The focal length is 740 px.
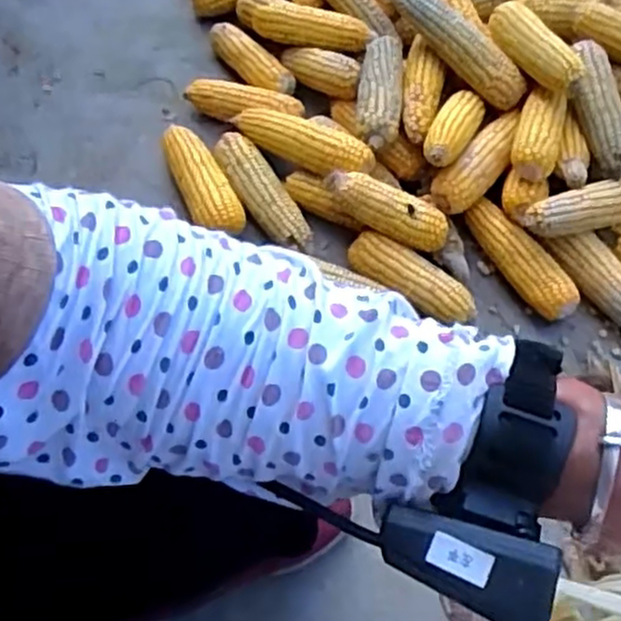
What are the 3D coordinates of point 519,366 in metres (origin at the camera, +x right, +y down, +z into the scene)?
(0.084, 0.022, 0.292)

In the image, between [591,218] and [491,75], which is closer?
[591,218]

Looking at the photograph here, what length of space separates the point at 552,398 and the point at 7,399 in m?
0.20

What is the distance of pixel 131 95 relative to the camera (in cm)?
102.4

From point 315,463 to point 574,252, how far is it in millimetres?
612

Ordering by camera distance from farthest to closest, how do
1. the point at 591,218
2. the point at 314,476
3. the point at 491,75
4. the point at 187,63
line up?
the point at 187,63 > the point at 491,75 > the point at 591,218 > the point at 314,476

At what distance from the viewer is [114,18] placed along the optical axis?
107.8 cm

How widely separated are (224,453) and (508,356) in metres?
0.12

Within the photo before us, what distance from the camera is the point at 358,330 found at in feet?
0.94

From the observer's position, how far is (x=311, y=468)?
29.7cm

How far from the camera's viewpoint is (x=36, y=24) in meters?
1.07

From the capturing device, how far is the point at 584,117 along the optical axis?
0.81 meters

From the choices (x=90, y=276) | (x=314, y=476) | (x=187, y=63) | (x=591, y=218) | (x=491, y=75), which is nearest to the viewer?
(x=90, y=276)

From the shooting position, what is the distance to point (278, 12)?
98.8 cm

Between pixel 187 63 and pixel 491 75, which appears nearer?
pixel 491 75

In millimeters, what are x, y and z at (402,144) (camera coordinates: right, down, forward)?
(110, -197, 867)

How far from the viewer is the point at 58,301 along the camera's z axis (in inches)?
10.42

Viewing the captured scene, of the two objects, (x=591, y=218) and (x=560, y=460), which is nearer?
(x=560, y=460)

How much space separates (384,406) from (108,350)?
0.339 feet

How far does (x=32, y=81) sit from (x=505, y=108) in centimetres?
65.0

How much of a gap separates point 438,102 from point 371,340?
0.66 m

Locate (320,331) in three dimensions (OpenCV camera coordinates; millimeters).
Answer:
(5, 8, 286)

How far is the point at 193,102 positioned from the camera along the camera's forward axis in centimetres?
96.1
